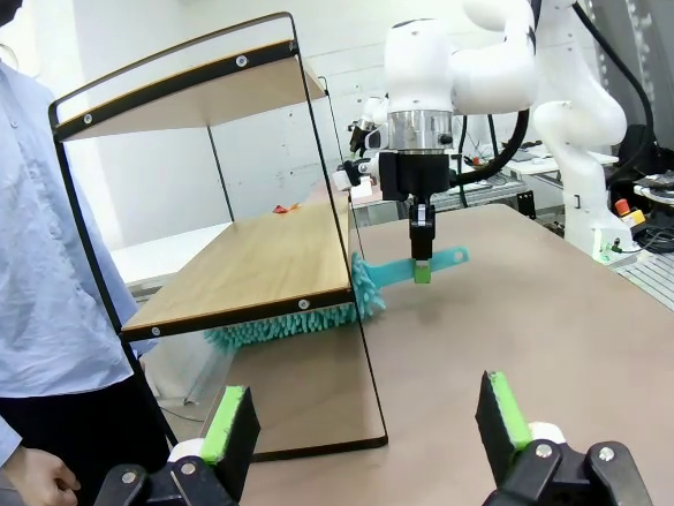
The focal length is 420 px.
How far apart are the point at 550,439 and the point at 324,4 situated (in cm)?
369.3

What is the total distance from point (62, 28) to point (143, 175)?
0.95 metres

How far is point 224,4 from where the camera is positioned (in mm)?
3036

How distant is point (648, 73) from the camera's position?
255.0 cm

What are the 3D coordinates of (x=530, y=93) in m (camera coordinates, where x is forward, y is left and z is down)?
(0.501, -0.264, -0.218)

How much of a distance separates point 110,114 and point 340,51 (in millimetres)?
3352

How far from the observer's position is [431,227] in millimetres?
508

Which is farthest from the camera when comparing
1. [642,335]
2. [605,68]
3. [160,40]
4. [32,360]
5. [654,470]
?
[605,68]

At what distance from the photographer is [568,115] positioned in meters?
0.81

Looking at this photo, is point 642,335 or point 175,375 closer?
point 642,335

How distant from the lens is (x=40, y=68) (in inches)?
61.40

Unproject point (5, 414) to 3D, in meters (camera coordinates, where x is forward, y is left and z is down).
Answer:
(0.411, 0.457, 0.218)

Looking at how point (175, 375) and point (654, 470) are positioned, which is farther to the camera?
point (175, 375)

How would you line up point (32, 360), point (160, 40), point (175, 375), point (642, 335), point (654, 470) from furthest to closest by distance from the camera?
1. point (160, 40)
2. point (175, 375)
3. point (32, 360)
4. point (642, 335)
5. point (654, 470)

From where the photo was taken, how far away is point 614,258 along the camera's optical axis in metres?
0.84

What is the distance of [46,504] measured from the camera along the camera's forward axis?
33.8 cm

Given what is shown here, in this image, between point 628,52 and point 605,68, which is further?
point 605,68

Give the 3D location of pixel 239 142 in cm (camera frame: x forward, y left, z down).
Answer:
(341.1, 83.1, -94.5)

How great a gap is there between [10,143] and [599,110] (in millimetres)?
1062

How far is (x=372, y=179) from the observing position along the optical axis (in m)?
2.13

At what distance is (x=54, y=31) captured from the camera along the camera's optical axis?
4.966 ft

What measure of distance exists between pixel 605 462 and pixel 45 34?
238.7cm

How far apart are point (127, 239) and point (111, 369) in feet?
4.95
